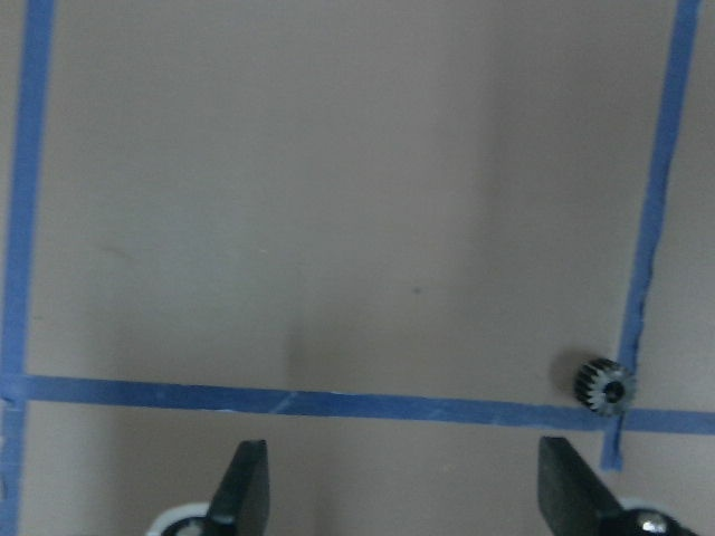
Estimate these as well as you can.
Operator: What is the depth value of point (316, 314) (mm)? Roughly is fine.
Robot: 212
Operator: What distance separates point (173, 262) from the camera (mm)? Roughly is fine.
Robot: 204
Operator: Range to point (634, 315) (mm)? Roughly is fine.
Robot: 224
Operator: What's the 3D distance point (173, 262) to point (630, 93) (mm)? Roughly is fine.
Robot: 195
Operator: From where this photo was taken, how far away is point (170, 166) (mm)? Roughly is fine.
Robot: 199
